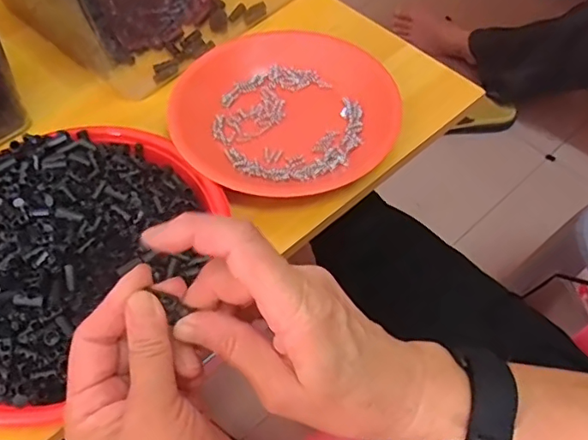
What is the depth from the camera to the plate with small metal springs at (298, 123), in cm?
48.4
